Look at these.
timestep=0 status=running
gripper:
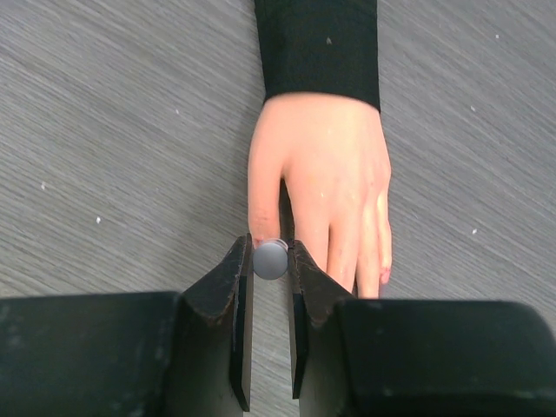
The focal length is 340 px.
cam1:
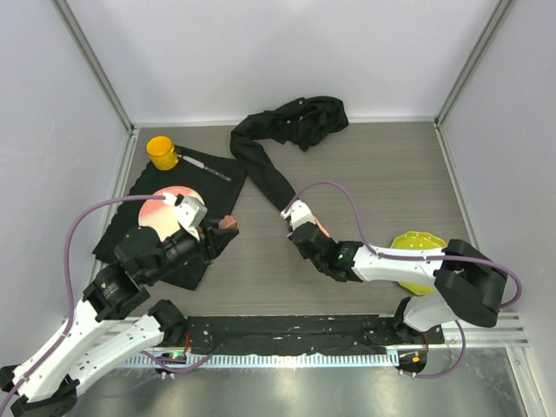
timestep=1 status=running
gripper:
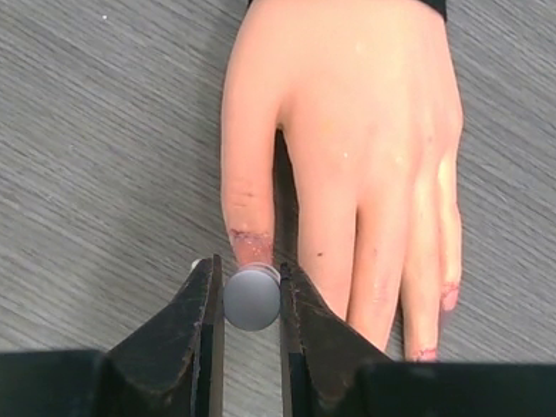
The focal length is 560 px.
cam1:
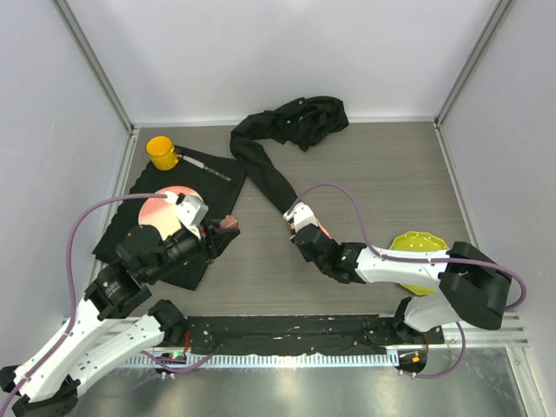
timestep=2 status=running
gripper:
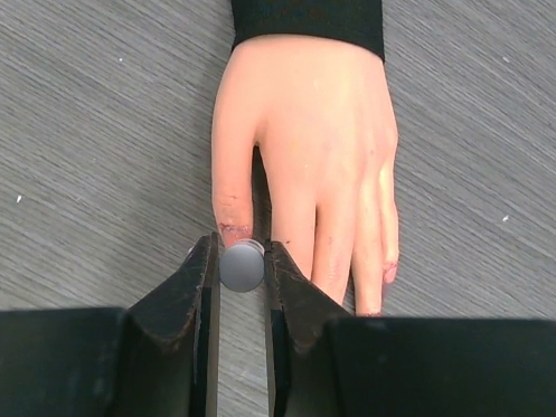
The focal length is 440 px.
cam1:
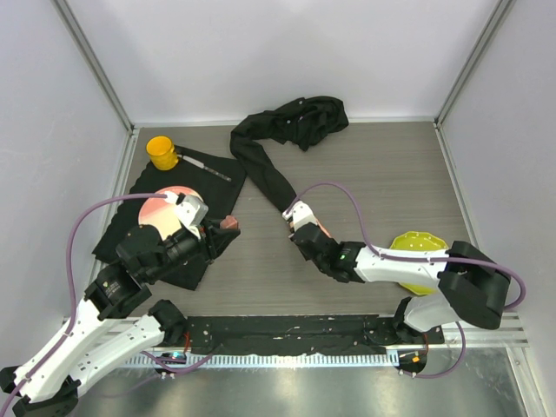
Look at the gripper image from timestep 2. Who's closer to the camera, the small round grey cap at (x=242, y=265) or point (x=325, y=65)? small round grey cap at (x=242, y=265)
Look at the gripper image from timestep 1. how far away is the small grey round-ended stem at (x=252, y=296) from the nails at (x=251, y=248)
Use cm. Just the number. 4.6
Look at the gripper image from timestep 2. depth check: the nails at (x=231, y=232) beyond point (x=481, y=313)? Nope
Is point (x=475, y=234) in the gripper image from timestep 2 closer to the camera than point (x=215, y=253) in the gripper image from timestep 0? Nope
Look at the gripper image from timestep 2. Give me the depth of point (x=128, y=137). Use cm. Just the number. 19.8
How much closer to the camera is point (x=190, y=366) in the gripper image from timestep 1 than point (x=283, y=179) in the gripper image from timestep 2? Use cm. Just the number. 9.9
